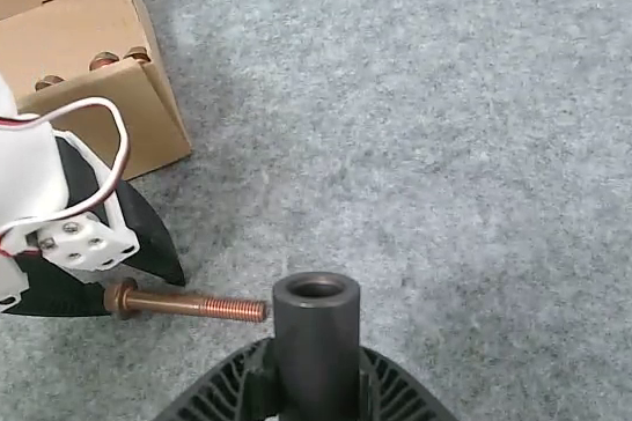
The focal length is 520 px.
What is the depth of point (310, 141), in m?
0.293
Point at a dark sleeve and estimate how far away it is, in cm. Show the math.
Location: (316, 340)
Edge pixels: (274, 360), (359, 360)
Size in the image = 359 - 274 = 85 px
Real size ≈ 2.0 cm
Distance = focal length · real size / size in the image = 520 · 2.0 / 85 = 12.2 cm
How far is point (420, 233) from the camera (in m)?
0.260
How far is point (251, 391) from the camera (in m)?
0.116
